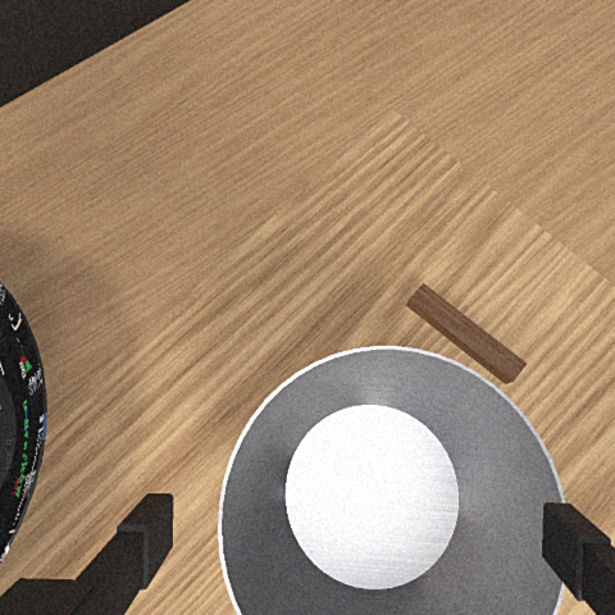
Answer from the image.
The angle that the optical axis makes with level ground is 74 degrees.
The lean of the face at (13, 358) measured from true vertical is 44 degrees.
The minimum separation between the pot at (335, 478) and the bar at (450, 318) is 1.6 inches.
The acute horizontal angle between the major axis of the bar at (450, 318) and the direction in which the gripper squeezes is 40 degrees.
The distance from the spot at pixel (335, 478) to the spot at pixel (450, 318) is 4.1 inches.
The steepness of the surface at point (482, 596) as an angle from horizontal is 82 degrees.
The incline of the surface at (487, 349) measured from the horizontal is 1 degree.
